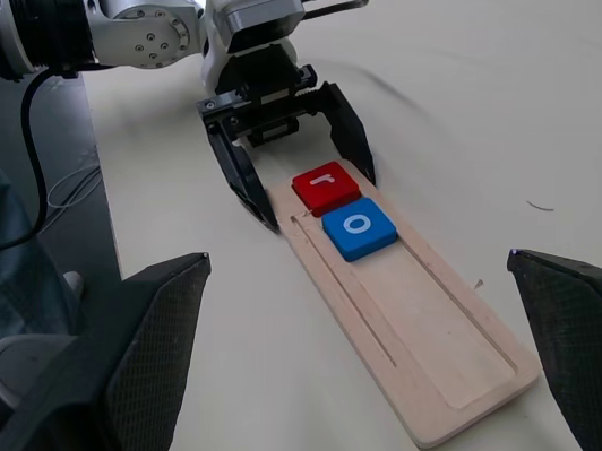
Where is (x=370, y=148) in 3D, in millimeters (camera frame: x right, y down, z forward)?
(46, -51, 293)

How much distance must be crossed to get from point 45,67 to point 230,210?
166 mm

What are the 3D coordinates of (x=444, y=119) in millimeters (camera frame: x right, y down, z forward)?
(99, -74, 305)

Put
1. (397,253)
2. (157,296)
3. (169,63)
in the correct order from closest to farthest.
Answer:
(157,296), (397,253), (169,63)

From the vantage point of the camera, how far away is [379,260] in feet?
0.749

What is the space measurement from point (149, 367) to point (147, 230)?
0.728ft

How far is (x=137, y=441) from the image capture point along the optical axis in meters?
0.065

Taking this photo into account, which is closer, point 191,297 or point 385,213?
point 191,297

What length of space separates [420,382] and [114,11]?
0.910 ft

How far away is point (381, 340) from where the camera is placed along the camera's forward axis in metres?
0.199

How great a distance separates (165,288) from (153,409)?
0.76 inches

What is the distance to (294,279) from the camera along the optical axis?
0.241m

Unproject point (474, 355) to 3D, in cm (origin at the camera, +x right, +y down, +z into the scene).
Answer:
(7.4, 5.5, 18.7)

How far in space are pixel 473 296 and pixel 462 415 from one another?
55mm

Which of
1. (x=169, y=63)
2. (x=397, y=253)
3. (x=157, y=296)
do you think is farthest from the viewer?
(x=169, y=63)

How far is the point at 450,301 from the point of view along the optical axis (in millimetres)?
207

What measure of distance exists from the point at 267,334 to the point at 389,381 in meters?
0.067

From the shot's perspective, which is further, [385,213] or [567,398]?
[385,213]

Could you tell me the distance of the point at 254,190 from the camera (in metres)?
0.258

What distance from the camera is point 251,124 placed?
11.14 inches

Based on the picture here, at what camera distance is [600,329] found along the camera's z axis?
0.070 m

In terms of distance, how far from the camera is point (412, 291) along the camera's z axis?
0.214 metres

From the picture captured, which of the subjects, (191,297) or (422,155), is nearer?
(191,297)
